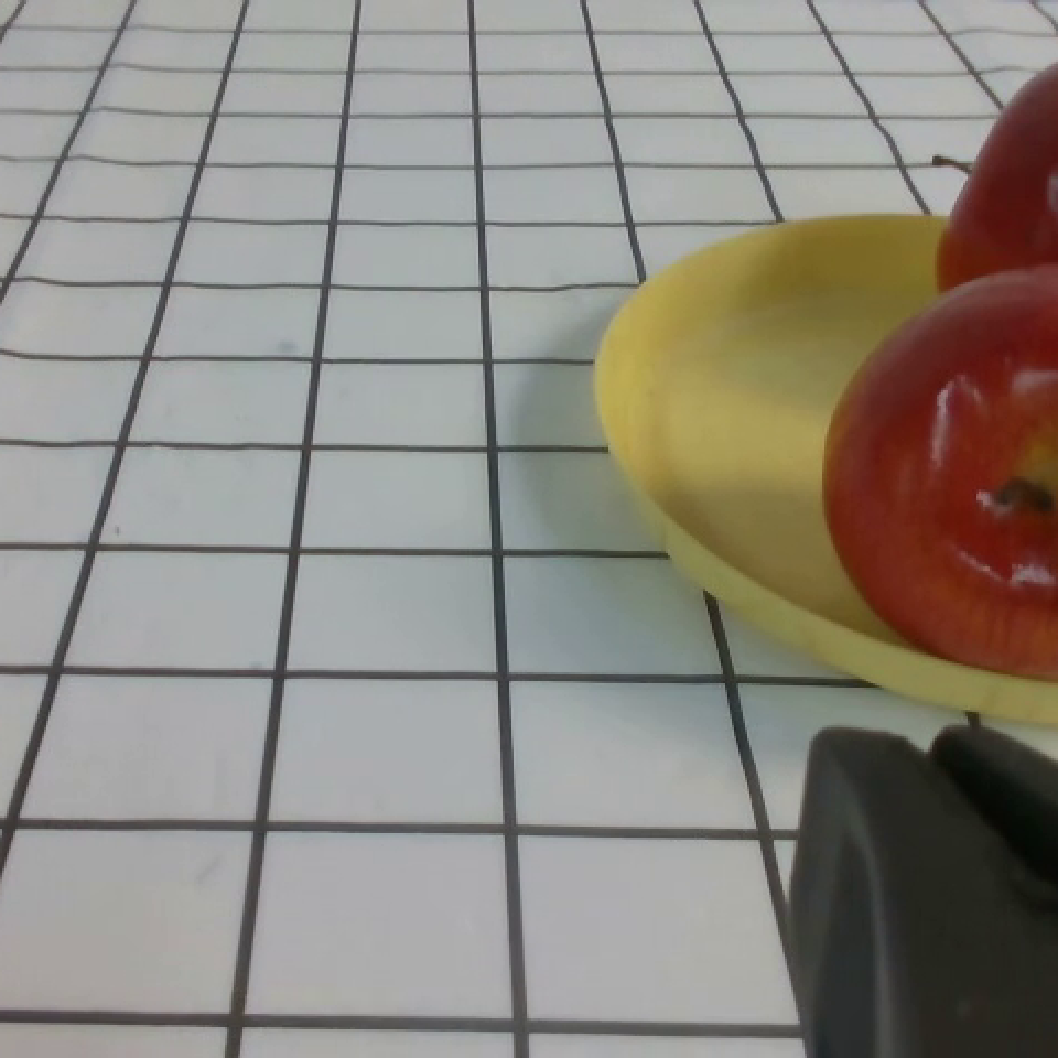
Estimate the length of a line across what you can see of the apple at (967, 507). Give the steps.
Real span ~ 7.4 cm
Edges: (967, 283), (967, 664)
Span in the image = 664 - 283 = 381 px
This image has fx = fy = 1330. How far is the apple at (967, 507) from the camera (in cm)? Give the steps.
Depth = focal length * real span / span in the image = 1330 * 7.4 / 381 = 25.8 cm
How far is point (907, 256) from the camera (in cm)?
38.8
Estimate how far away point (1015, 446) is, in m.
0.246
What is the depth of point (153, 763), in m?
0.273
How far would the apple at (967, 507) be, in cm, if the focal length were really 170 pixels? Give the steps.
Depth = focal length * real span / span in the image = 170 * 7.4 / 381 = 3.3 cm
